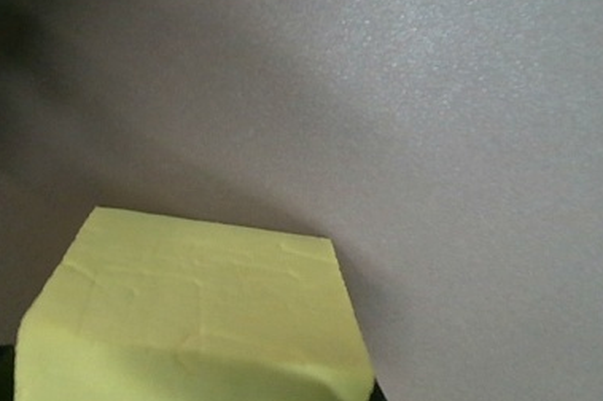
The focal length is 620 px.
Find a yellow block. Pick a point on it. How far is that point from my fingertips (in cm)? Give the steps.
Where the fingertips would meet: at (173, 358), depth: about 16.4 cm
Yellow block: at (194, 371), depth: about 10.1 cm
Ahead = object depth - fingertip depth = 10.1 - 16.4 = -6.3 cm
Right of the fingertips: about 0.8 cm
Down from the fingertips: about -2.1 cm
Distance = sqrt(ahead^2 + right^2 + down^2) = sqrt((-6.3)^2 + 0.8^2 + (-2.1)^2) = 6.7 cm
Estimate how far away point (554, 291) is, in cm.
16.1
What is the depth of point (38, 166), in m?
0.16
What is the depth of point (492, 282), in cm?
16.1
